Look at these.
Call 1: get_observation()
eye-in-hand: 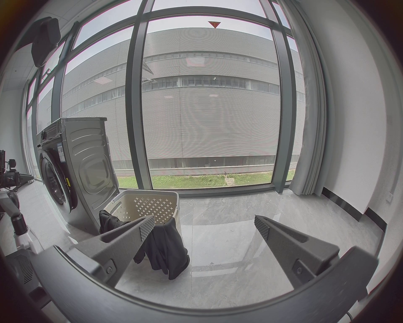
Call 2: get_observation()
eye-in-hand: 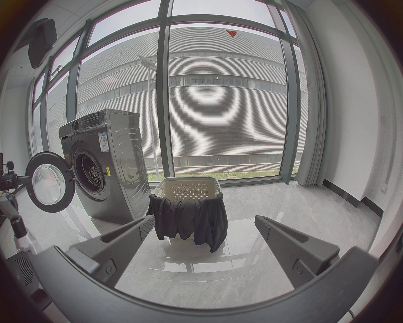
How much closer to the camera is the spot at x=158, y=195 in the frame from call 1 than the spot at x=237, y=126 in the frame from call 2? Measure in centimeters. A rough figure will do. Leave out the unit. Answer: 53
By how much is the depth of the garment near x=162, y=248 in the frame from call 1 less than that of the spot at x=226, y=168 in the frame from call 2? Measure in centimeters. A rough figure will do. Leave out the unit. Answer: 92
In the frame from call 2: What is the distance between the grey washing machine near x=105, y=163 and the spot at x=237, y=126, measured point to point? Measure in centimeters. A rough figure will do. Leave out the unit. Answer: 121
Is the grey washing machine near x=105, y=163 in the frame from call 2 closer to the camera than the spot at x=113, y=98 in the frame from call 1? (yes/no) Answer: yes
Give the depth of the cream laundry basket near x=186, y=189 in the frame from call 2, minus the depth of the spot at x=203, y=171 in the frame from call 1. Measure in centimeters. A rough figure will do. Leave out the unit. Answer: -34
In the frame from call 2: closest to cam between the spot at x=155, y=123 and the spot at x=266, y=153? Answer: spot at x=155, y=123
